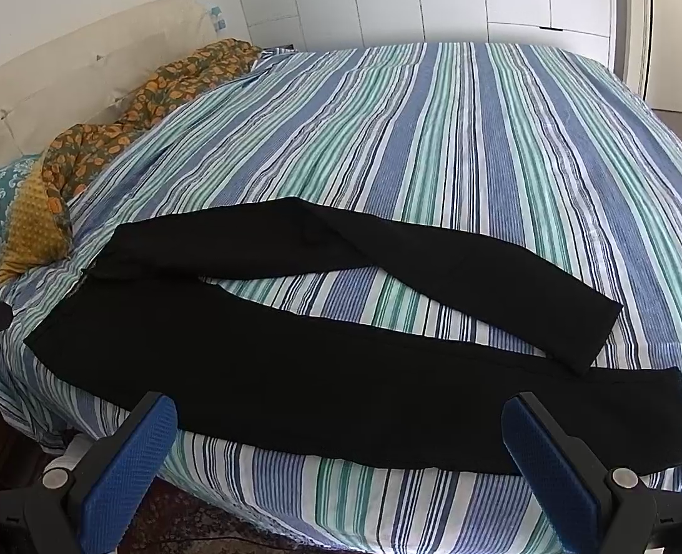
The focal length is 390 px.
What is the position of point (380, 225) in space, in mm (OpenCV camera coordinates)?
(59, -77, 563)

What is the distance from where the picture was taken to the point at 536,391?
334mm

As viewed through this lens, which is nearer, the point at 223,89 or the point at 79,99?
the point at 79,99

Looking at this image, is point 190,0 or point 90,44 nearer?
point 90,44

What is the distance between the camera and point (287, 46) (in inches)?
89.50

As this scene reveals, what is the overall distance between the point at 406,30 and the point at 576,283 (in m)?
2.21

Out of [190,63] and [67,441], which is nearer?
[67,441]

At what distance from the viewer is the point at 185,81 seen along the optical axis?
4.038 ft

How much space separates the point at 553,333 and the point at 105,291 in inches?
26.91

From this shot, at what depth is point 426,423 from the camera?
1.061 ft

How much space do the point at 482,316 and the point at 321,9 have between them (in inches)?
94.30

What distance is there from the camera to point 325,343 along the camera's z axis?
17.10 inches

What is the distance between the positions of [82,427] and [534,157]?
0.94 metres

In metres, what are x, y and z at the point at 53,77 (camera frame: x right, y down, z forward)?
(-0.950, -0.670, 0.875)

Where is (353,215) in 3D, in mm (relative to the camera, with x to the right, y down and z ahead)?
(19, -95, 586)

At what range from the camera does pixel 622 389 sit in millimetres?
310

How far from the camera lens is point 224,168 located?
832mm

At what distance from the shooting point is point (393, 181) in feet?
2.20

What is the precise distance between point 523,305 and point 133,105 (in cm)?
134.3

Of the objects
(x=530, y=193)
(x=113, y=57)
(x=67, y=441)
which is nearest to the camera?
(x=530, y=193)

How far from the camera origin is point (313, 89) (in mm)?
1191

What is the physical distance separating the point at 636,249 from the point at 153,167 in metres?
1.09

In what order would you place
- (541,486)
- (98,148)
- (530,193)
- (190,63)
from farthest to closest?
1. (190,63)
2. (98,148)
3. (530,193)
4. (541,486)
